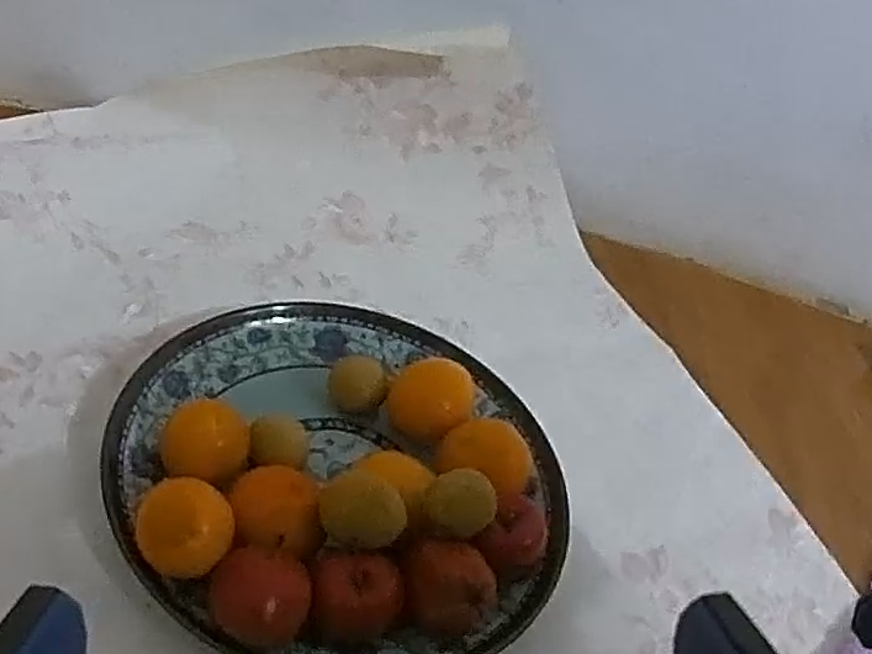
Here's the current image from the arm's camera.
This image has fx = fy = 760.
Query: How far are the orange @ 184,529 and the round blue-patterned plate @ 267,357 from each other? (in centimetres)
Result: Approximately 11.5 centimetres.
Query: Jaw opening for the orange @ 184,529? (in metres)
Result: Approximately 0.031 metres.
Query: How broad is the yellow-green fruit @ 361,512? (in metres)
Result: Approximately 0.027 metres.
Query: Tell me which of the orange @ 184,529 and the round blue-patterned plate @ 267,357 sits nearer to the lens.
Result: The orange.
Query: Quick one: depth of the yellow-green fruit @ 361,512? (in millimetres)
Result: Approximately 237 millimetres.
